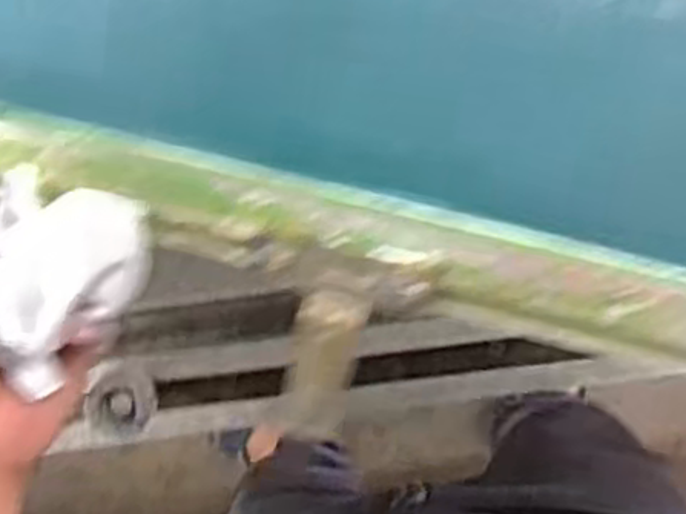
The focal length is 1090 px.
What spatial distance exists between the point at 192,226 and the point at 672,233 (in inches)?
8.54

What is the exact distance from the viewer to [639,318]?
49.3 cm

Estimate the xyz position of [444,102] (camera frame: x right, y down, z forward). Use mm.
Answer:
(45, -69, 513)

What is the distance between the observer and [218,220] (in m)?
0.509

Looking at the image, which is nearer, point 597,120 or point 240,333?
point 597,120

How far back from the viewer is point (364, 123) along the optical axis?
20.53 inches

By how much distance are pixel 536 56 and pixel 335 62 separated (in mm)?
89

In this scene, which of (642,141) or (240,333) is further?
(240,333)

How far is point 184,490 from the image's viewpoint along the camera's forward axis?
59.73 inches

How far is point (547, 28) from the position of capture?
49.5 cm

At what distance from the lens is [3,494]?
1.547ft

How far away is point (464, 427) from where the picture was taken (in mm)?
1451

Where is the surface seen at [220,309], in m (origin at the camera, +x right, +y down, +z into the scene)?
(-0.075, 0.032, 0.662)

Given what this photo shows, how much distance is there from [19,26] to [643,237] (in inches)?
12.19

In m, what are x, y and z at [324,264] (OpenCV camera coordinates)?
(-0.009, 0.004, 0.510)

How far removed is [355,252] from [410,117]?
0.221 ft

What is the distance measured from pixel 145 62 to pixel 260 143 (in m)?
0.067

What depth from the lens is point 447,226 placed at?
51.3cm

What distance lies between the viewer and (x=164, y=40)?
52.3cm
